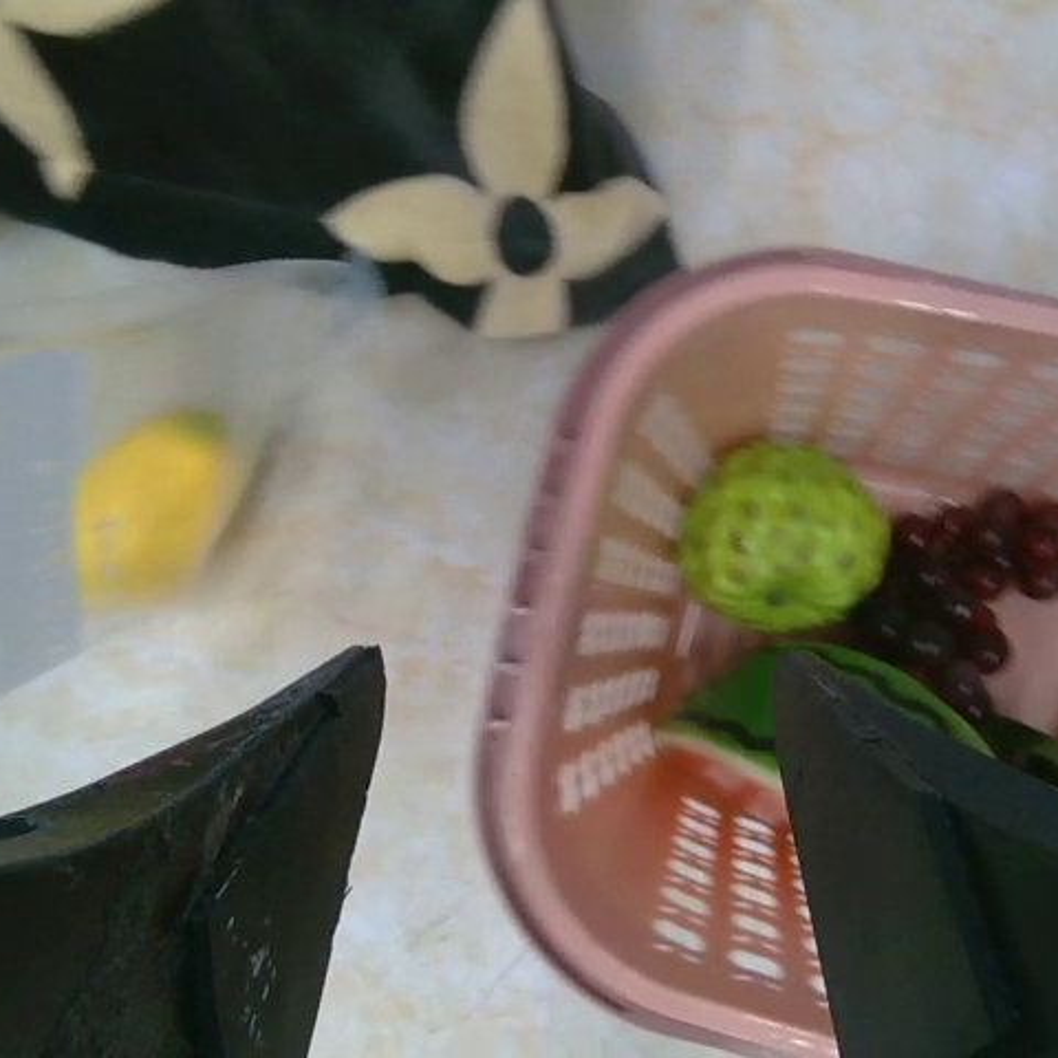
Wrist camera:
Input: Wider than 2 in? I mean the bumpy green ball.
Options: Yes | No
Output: Yes
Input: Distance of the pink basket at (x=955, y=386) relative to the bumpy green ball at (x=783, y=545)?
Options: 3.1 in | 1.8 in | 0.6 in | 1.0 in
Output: 3.1 in
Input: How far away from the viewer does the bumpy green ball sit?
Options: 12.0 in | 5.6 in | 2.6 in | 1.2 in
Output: 12.0 in
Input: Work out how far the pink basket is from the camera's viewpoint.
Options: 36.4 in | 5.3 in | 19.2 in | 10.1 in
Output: 10.1 in
